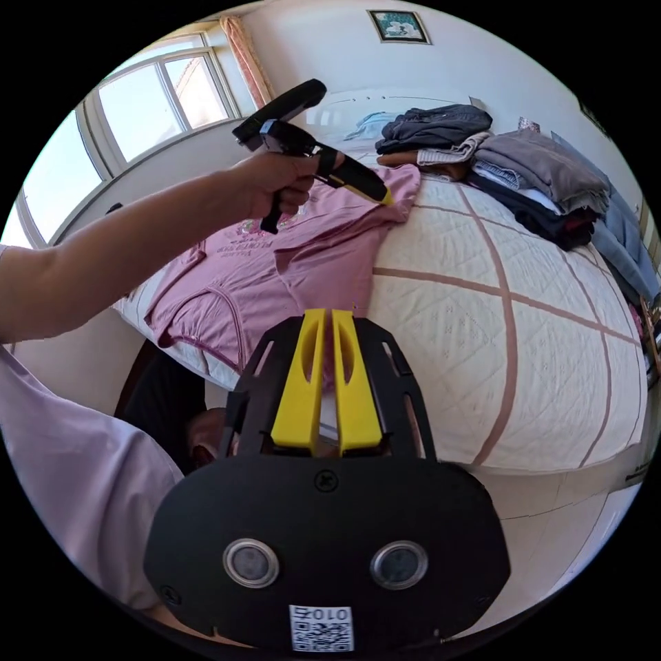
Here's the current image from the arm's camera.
Q1. From this vantage point, how far off is the spot at pixel (246, 389)?
A1. 7.4 cm.

Q2. Give me the depth of the spot at pixel (445, 341).
A2. 16.2 cm.

Q3. Give an estimate of the distance between the spot at pixel (202, 350) and the spot at pixel (413, 278).
A3. 30.9 cm.

